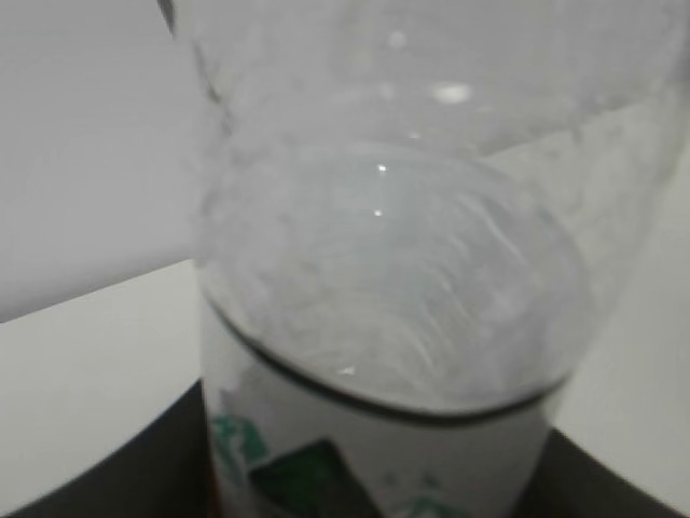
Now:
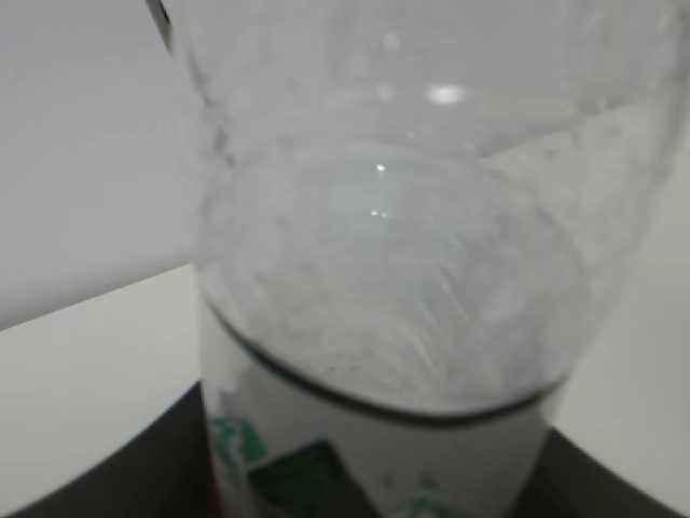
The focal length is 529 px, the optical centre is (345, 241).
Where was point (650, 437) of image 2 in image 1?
[652, 438]
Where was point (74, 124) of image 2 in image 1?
[78, 117]
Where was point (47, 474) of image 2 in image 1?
[47, 467]
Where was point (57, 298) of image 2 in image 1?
[58, 291]
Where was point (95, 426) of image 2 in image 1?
[95, 420]
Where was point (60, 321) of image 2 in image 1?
[61, 314]
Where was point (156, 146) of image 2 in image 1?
[160, 140]
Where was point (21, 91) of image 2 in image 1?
[24, 83]
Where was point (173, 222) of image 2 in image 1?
[175, 217]
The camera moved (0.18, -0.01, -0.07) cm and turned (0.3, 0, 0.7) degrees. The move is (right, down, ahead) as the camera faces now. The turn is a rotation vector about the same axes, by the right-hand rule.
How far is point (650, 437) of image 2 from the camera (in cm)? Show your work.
In image 1: (652, 438)
Lens distortion: small
With the camera's turn undone = (652, 438) rotated by (-0.3, 0, -0.7) degrees = (655, 437)
Parallax in x = 655 - 650 = 5 px, too small to triangulate
Depth ≈ 20.6 cm
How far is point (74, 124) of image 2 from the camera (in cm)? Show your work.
In image 1: (78, 117)
Lens distortion: small
With the camera's turn undone = (78, 117) rotated by (-0.3, 0, -0.7) degrees = (77, 123)
Parallax in x = 77 - 74 = 3 px, too small to triangulate
Depth ≈ 31.1 cm
